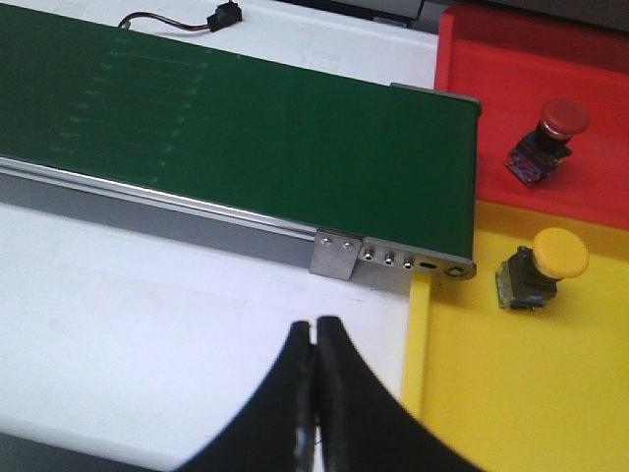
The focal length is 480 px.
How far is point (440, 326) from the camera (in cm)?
37.9
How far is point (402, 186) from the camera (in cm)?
35.9
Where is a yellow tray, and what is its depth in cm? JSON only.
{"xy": [530, 392], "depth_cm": 35.8}
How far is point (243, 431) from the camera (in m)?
0.070
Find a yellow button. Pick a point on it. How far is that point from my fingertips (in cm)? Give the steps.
Where the fingertips would meet: at (323, 357), depth ≈ 11.7 cm
Yellow button: at (555, 255), depth ≈ 33.1 cm
Ahead = object depth - fingertip depth = 33.1 - 11.7 = 21.4 cm
Right of the fingertips ≈ 16.3 cm
Down from the fingertips ≈ -1.1 cm
Straight-line distance = sqrt(ahead^2 + right^2 + down^2) = sqrt(21.4^2 + 16.3^2 + (-1.1)^2) = 26.9 cm
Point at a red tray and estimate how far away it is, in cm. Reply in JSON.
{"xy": [511, 59], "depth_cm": 54.1}
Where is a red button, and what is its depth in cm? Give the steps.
Position in the image: (559, 122)
Opposite edges: (541, 118), (589, 118)
Apparent size = 589 - 541 = 48 px
Actual size ≈ 3.7 cm
Depth = focal length * actual size / apparent size = 480 * 3.7 / 48 = 37.0 cm
